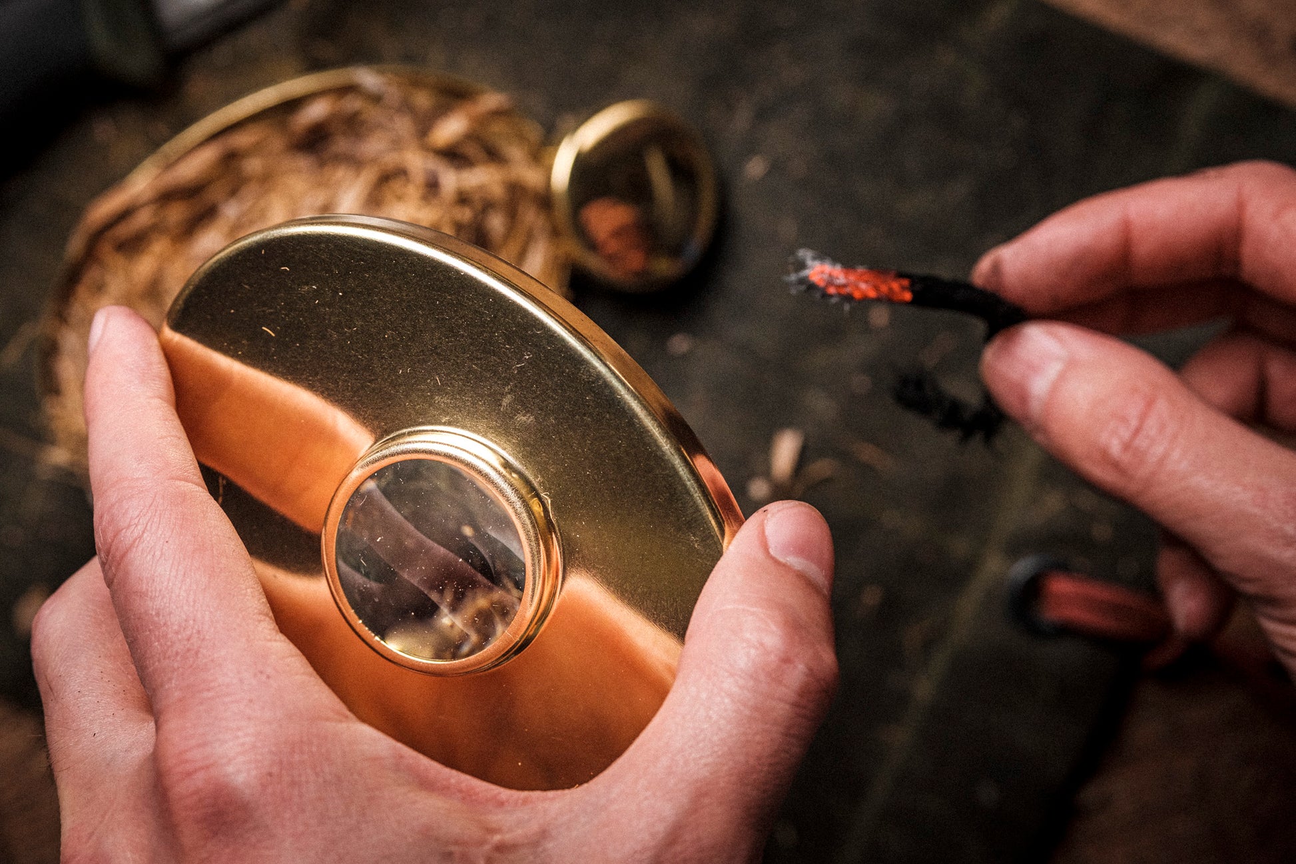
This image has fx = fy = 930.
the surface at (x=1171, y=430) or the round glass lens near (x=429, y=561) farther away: The surface at (x=1171, y=430)
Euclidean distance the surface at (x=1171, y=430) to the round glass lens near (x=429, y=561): 126 millimeters
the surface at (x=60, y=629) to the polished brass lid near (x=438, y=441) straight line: 78 millimeters
